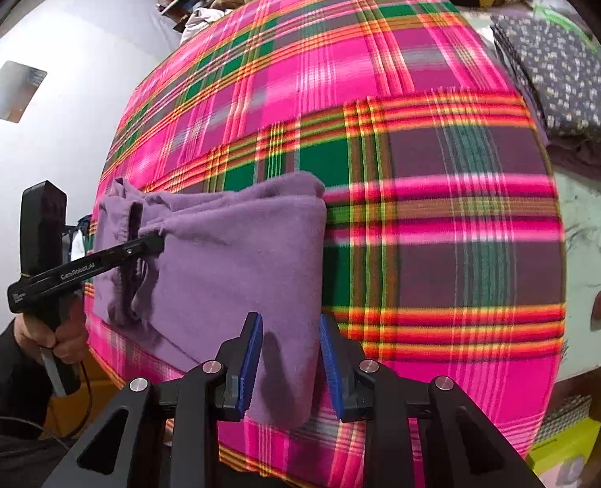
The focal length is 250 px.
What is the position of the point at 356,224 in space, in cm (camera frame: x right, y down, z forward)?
(3.4, -1.2, 15.0)

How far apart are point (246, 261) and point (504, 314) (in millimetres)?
159

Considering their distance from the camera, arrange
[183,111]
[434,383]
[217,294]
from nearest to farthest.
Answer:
[434,383] → [217,294] → [183,111]

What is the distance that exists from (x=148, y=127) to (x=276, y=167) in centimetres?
34.7

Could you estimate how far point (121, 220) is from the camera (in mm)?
246

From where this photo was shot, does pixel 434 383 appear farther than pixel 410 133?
No

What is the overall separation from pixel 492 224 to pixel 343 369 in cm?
11.4

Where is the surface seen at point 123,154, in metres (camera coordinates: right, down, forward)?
(-0.370, -0.194, 0.402)

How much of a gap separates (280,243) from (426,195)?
0.299 ft

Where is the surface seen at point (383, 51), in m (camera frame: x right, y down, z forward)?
(0.073, -0.169, 0.160)

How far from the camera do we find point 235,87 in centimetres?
24.3

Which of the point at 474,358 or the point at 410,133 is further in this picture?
the point at 410,133

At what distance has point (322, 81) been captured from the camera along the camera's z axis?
0.184 metres

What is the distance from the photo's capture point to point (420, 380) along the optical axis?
0.115 meters

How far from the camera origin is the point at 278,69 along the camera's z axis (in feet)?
0.704

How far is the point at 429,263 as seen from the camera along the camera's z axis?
12.6 cm

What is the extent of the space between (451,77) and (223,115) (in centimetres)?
22.7

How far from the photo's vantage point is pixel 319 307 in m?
0.134

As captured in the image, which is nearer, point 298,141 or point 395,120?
point 395,120

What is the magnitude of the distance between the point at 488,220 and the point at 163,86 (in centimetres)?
56.1

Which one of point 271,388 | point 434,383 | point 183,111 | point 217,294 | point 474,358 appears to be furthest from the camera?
point 183,111

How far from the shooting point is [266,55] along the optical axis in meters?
0.232

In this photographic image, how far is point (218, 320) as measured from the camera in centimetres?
16.2
